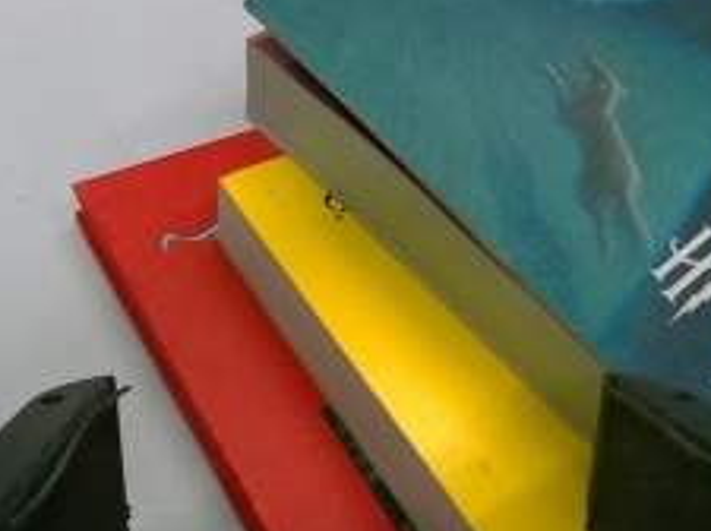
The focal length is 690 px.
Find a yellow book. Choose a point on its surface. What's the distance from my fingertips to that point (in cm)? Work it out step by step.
Where the fingertips would meet: at (365, 412), depth ≈ 11.4 cm
Yellow book: at (412, 380), depth ≈ 11.3 cm
Forward = object depth − fingertip depth = 11.3 − 11.4 = -0.1 cm
Right of the fingertips ≈ 0.8 cm
Down from the fingertips ≈ -0.5 cm
Total distance = √(forward² + right² + down²) = √((-0.1)² + 0.8² + (-0.5)²) = 0.9 cm
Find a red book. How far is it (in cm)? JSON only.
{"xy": [251, 428], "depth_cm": 12.4}
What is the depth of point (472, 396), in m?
0.11
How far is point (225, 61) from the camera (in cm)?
19.3
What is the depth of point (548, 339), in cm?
10.7
